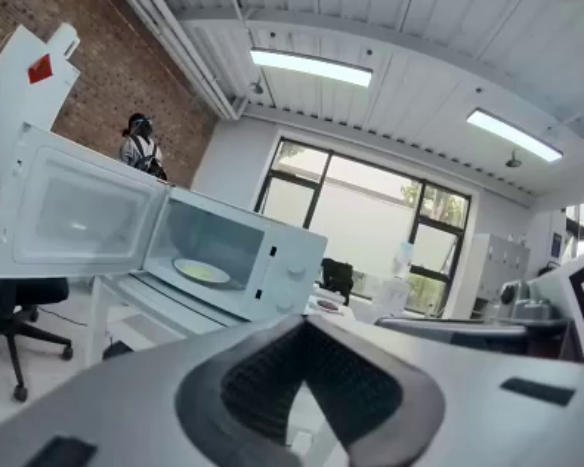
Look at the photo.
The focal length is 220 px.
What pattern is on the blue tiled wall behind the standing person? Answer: The wall behind the person is brown brick, not blue tile.
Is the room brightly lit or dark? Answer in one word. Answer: Bright
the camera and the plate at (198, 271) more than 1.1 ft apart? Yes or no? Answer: Yes
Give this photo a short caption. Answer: Gripper facing an open white microwave
